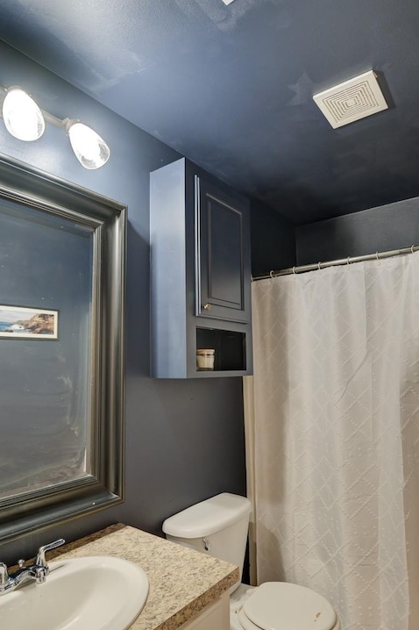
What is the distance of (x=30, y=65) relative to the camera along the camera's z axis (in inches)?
50.3

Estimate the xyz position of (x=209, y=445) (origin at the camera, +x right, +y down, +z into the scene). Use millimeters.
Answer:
(-1, 622, 1800)

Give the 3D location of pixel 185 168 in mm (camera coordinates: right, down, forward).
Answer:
(-90, -558, 1524)

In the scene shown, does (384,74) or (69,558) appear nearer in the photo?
(69,558)

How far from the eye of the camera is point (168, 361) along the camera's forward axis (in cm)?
146

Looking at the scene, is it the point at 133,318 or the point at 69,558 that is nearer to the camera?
the point at 69,558

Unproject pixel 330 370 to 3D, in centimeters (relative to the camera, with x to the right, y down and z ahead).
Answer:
(56, 26, 176)

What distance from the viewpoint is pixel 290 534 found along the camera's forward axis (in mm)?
1793

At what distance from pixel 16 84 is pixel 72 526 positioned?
1.37m

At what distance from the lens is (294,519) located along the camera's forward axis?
5.88 feet

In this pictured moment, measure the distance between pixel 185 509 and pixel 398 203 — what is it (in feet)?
6.43

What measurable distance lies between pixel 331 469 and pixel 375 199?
1.48 metres

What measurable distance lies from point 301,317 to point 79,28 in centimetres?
136

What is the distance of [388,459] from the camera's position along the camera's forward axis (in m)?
1.56

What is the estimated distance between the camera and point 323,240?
2475 millimetres

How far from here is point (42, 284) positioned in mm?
1203

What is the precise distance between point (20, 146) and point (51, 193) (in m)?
0.15

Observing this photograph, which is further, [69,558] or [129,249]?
[129,249]

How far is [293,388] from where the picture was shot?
1873 millimetres

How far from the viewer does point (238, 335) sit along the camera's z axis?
1847mm

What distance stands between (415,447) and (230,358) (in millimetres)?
874
